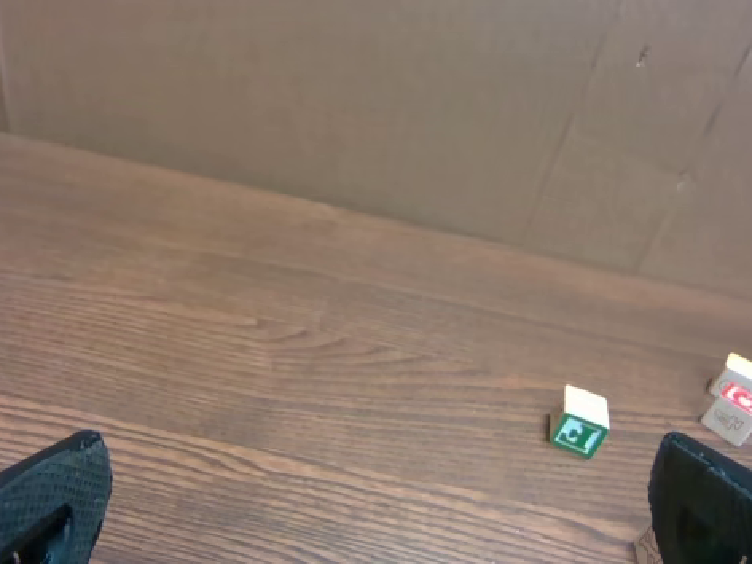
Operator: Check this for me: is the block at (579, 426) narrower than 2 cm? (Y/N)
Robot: N
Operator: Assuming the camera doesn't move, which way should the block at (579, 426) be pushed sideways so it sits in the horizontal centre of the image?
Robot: Left
